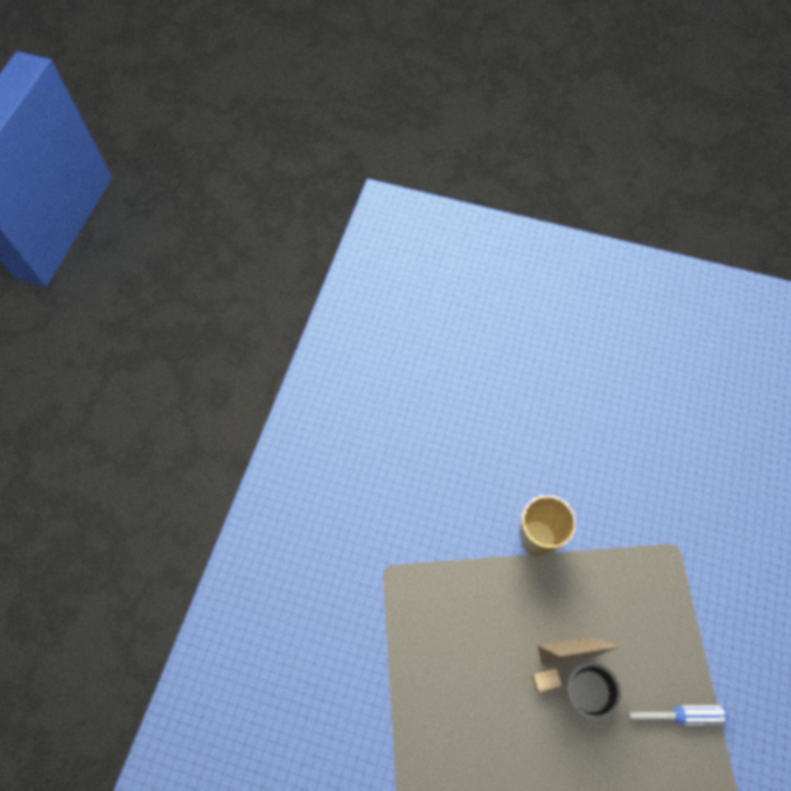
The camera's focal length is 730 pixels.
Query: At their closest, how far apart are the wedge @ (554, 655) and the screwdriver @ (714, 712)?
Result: Approx. 6.5 cm.
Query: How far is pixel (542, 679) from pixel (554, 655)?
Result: Approx. 7.0 cm.
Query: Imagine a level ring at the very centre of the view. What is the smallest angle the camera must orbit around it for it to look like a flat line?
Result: Approx. 65 degrees.
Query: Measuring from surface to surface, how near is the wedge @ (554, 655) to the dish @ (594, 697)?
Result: Approx. 0.6 cm.
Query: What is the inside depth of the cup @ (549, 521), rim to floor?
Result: Approx. 7.9 cm.
